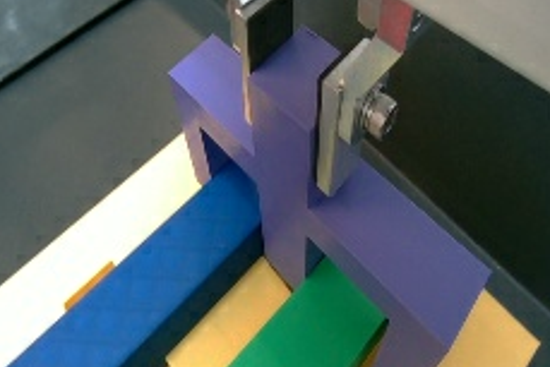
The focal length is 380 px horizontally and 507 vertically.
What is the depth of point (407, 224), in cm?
14.6
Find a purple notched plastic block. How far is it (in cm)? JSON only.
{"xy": [428, 284], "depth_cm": 13.5}
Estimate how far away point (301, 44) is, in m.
0.14
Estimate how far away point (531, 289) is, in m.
0.26
